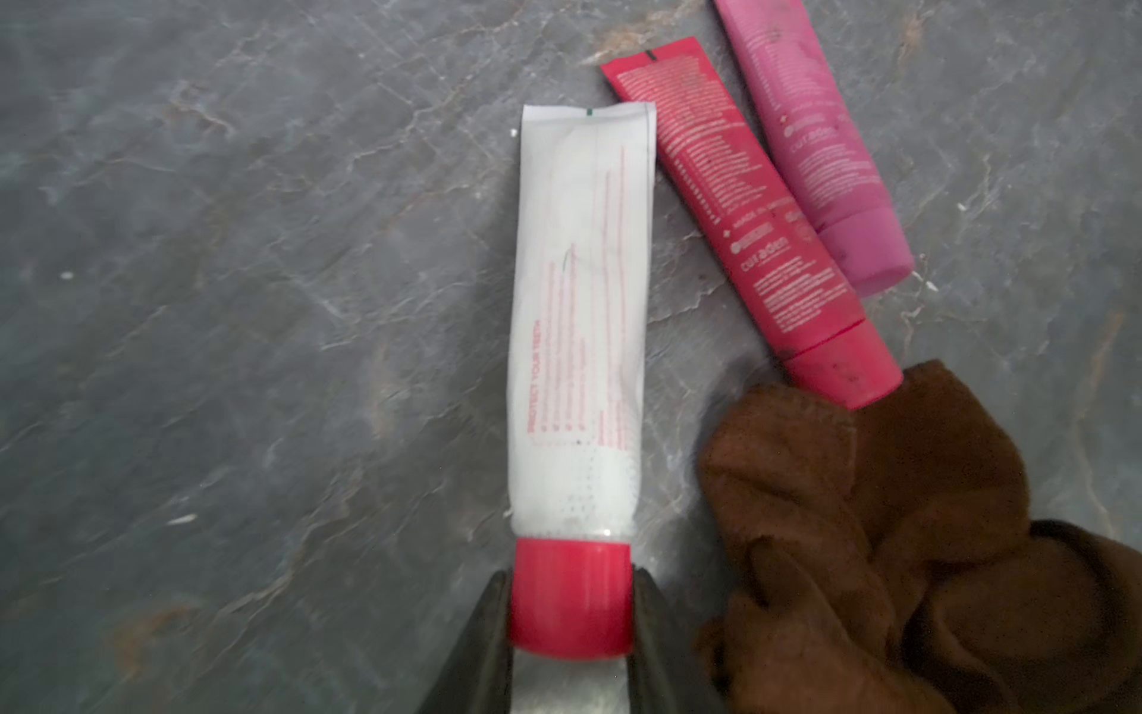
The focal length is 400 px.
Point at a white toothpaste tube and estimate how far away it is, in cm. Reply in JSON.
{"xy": [589, 150], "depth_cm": 12.6}
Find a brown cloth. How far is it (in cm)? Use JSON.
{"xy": [910, 601], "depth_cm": 12.7}
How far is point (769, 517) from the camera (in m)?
0.122
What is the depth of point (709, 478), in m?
0.133
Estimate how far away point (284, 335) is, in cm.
12.0
